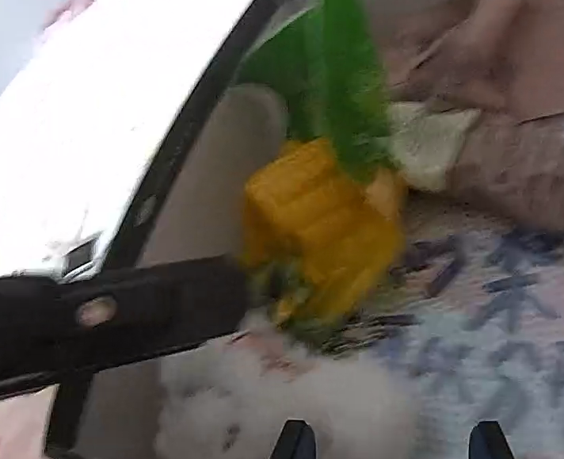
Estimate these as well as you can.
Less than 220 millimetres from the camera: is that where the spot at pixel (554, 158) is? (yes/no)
yes
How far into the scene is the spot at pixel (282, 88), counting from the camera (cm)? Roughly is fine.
Around 19 centimetres.
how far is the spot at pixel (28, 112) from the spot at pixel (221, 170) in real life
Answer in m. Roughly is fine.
They're about 0.59 metres apart.
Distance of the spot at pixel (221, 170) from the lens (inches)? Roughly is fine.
It's 8 inches away.
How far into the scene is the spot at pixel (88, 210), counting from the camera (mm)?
409 millimetres from the camera.
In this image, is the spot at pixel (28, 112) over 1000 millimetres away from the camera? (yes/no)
no
